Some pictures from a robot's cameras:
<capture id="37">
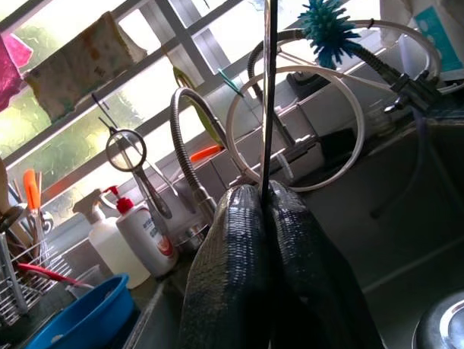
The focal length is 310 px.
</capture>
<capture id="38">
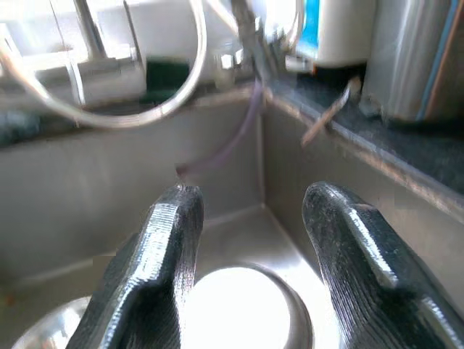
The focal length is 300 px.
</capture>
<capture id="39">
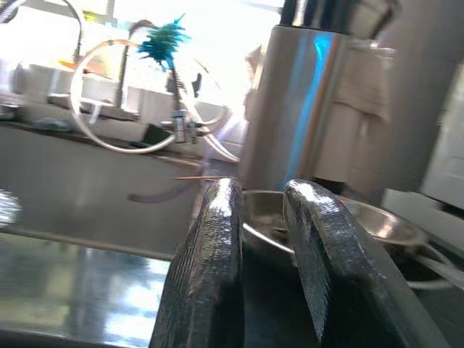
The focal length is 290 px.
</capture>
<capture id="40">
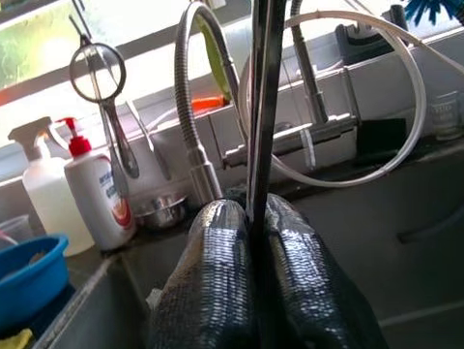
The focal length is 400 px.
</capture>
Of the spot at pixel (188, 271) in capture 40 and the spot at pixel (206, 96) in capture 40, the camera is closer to the spot at pixel (188, 271) in capture 40.
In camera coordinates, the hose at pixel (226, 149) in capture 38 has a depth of 45.4 centimeters.
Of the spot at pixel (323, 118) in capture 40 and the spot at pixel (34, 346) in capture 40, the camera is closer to the spot at pixel (34, 346) in capture 40.
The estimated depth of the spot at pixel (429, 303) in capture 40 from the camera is 53.5 centimeters.
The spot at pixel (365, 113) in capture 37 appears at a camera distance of 54.0 centimeters.
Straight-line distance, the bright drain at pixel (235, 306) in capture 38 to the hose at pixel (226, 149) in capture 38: 22.7 centimeters.
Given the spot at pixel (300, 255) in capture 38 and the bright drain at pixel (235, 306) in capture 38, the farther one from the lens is the spot at pixel (300, 255) in capture 38.
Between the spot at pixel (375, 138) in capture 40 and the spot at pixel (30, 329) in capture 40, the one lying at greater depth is the spot at pixel (375, 138) in capture 40.
